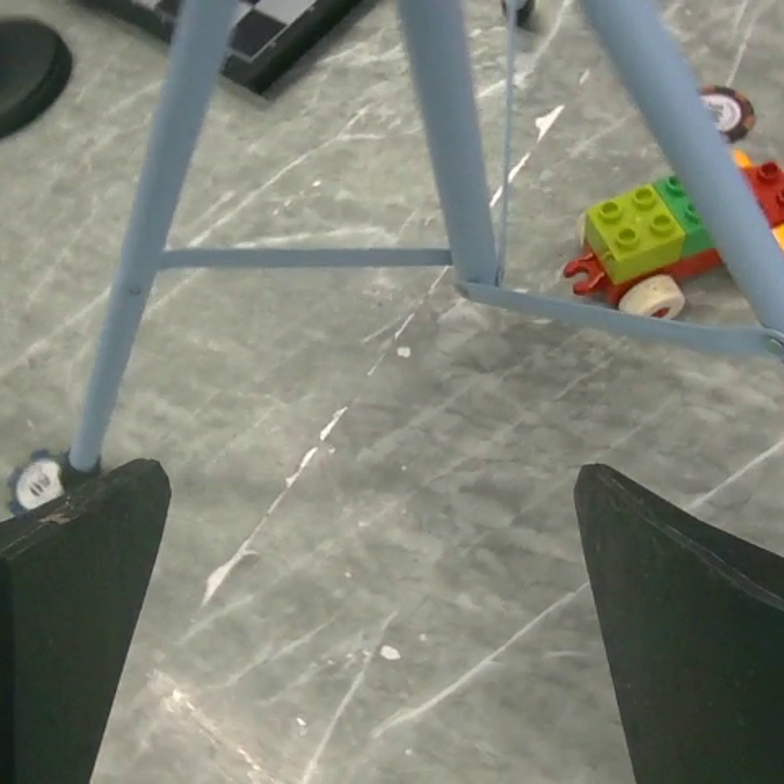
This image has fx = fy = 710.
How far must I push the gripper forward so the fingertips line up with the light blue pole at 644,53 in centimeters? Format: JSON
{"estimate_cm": 6.8}

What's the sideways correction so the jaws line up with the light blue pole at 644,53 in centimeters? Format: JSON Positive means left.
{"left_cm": -5.8}

